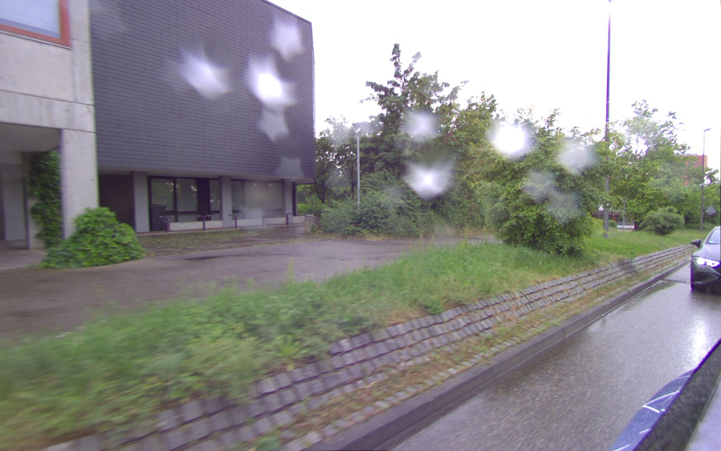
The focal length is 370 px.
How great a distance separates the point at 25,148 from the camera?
360 inches

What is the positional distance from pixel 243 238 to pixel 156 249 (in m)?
3.71

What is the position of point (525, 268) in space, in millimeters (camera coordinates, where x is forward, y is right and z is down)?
(6612, 3015, 803)

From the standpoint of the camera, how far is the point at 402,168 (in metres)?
16.4

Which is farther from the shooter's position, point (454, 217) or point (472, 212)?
point (472, 212)

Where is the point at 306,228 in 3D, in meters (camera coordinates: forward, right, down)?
(14.64, -1.94, 0.27)

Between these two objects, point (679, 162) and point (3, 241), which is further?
point (679, 162)

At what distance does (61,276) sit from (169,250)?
3.26 m

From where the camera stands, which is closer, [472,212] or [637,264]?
[637,264]

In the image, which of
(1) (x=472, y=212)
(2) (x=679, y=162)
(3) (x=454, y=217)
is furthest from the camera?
(2) (x=679, y=162)

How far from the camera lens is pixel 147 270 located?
6531 mm

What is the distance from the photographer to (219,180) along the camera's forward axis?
1778 cm

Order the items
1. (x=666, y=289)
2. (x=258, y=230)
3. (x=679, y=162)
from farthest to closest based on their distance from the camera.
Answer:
(x=679, y=162), (x=258, y=230), (x=666, y=289)

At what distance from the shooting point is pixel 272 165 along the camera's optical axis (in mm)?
17547

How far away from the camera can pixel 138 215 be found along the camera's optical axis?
14.9m

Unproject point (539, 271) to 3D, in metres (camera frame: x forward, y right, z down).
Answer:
(6.73, 3.32, 0.88)

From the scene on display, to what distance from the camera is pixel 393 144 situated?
1696 cm

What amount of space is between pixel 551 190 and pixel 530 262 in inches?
89.1

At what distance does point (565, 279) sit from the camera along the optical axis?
6854 mm

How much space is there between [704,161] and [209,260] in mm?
53408

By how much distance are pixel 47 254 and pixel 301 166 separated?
1280 cm

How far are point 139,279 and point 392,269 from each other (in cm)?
384

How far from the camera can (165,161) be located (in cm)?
1386
